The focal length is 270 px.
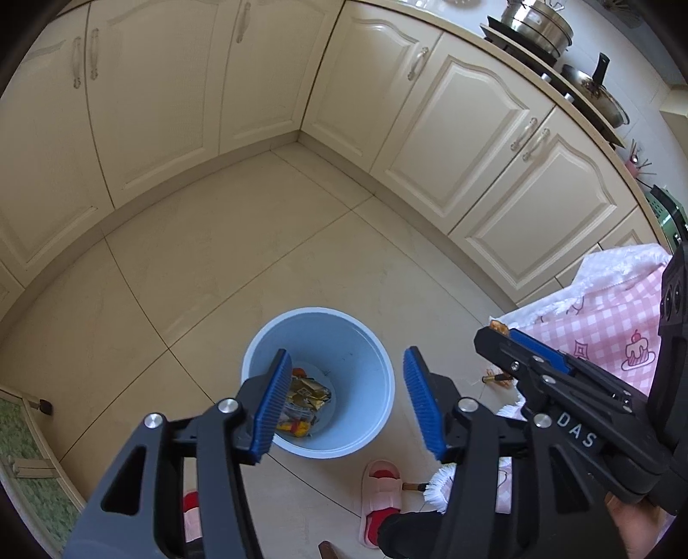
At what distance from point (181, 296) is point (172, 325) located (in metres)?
0.086

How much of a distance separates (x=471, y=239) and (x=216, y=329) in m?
0.903

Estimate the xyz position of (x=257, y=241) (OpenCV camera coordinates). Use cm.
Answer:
(-27.5, -14.3, 78.2)

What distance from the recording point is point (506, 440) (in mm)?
62

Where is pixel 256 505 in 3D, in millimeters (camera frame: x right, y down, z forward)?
(-205, 495, 424)

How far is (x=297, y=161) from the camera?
1058 millimetres

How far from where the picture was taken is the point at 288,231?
0.841 m

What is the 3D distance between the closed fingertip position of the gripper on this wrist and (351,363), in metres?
0.411

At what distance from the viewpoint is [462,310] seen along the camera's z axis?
0.922 metres

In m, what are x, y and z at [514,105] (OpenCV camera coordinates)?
(0.500, -0.542, 0.523)

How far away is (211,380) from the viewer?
0.545 meters

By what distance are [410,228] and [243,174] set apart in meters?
0.710

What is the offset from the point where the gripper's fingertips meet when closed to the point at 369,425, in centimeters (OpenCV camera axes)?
(3.8, 19.2, 26.5)

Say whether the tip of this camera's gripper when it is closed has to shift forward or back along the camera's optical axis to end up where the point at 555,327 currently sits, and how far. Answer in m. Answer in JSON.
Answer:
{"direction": "forward", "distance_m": 0.136}

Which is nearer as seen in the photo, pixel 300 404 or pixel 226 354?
pixel 300 404

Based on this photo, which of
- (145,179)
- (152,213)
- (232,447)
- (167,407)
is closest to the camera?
(232,447)

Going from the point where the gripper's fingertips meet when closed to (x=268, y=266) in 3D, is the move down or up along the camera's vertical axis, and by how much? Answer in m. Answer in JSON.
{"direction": "up", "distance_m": 0.098}

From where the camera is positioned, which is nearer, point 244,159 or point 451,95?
point 451,95

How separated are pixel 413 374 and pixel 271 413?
0.196 feet

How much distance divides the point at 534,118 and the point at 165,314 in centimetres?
117.5

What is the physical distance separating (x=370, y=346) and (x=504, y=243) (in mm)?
706

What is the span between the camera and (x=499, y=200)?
752 mm

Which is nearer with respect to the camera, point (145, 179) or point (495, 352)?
point (495, 352)

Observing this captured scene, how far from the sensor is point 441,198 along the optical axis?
35.08 inches

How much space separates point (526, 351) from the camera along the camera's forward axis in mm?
117

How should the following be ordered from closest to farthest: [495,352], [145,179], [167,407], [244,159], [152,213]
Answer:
[495,352]
[167,407]
[145,179]
[152,213]
[244,159]

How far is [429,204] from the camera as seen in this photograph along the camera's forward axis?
37.06 inches
